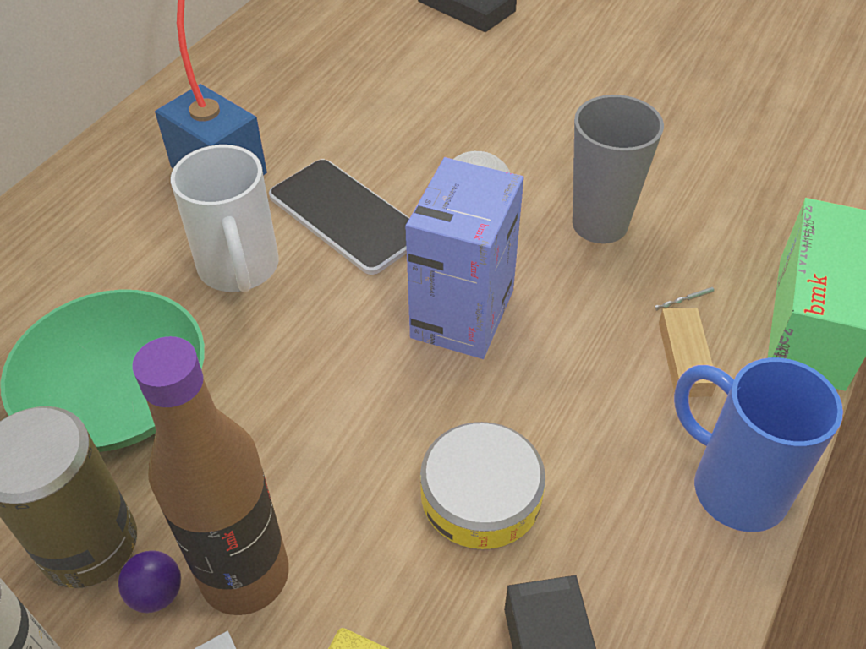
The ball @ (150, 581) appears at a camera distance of 23 inches.
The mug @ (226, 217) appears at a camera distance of 28 inches.
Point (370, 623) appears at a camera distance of 23 inches.
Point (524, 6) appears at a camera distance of 42 inches.
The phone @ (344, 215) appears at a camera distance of 32 inches.
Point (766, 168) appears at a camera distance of 34 inches.
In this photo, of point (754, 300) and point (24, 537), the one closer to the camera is point (24, 537).
